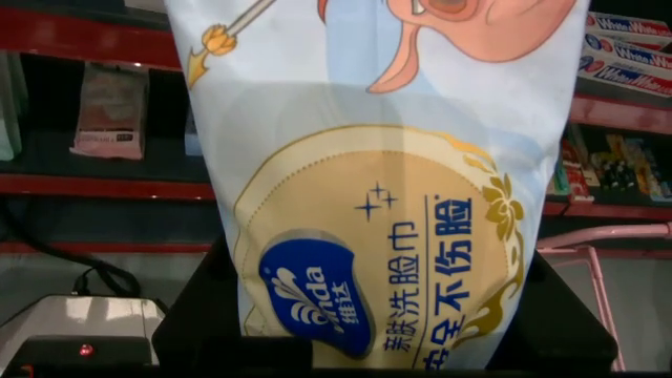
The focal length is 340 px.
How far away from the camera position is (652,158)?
1.04 m

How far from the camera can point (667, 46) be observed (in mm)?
486

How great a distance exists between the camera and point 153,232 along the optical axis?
1.02m

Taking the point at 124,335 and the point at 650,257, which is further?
the point at 650,257

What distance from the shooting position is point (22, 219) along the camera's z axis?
3.082 feet

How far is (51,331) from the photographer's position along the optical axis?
0.83 metres

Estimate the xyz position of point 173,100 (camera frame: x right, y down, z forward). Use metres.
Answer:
(-0.341, -0.190, 0.747)

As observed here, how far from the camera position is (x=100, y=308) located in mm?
882

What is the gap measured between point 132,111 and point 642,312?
1955 mm

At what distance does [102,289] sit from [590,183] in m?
1.43

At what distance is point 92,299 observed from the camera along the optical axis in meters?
0.90

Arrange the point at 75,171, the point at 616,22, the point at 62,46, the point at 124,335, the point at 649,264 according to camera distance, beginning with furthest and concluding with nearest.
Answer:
the point at 649,264
the point at 124,335
the point at 75,171
the point at 616,22
the point at 62,46

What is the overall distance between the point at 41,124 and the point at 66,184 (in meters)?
0.13

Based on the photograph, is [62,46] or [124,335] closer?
[62,46]

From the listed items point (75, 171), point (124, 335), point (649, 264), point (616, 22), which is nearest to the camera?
point (616, 22)

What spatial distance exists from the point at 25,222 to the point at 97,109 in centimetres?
52.0

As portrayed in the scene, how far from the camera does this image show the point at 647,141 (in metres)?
1.06

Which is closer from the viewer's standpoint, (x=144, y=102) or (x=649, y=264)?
(x=144, y=102)

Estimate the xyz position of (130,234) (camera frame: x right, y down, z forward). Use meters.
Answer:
(-0.583, 0.136, 1.002)

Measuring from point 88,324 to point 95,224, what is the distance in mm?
280

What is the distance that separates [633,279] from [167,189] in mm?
1826

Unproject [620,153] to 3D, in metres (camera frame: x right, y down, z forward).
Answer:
(0.872, -0.103, 1.023)

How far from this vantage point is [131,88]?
0.70 metres
